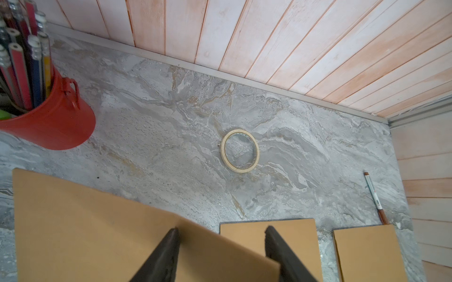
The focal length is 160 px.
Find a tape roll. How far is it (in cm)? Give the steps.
Location: (237, 131)
Opposite edges: (235, 129), (244, 172)
Span in pixels = sqrt((244 - 235)^2 + (172 - 129)^2) = 44 px
Physical span: about 9.1 cm
Depth = focal length * physical span / span in pixels = 160 * 9.1 / 44 = 33.1 cm
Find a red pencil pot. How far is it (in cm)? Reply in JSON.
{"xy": [57, 125], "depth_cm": 20.5}
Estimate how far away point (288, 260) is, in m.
0.067
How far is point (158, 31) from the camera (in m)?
0.314
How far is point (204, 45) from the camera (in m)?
0.350
